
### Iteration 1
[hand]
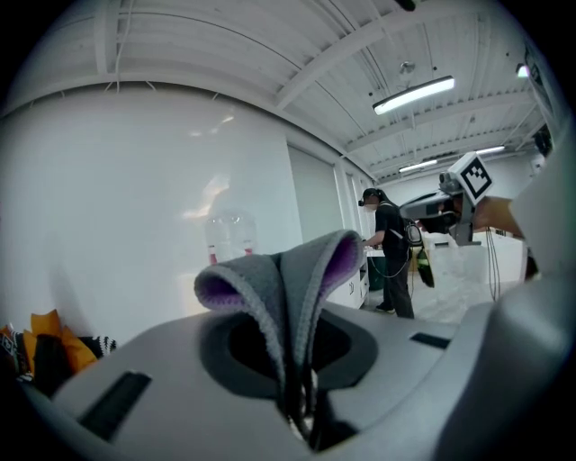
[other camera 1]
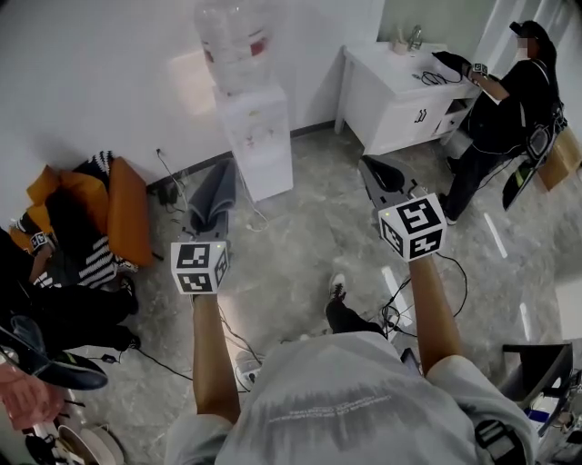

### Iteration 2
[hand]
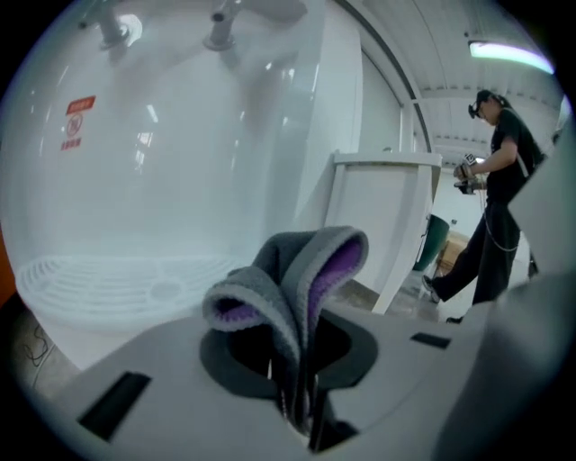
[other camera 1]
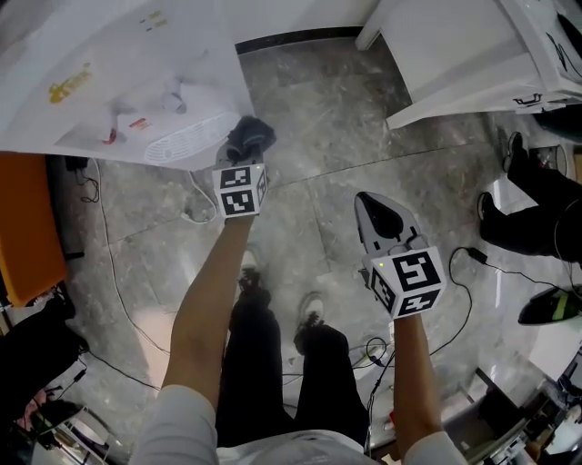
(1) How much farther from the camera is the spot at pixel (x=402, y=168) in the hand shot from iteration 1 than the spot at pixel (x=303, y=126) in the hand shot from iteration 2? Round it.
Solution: 2.7m
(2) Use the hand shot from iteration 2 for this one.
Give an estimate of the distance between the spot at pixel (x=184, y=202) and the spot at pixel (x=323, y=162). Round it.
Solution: around 0.6m
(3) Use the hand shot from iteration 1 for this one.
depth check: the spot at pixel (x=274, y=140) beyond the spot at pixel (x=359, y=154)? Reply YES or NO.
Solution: NO
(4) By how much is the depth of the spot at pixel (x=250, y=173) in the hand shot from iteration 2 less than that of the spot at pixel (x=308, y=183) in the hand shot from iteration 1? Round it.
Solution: 1.6m
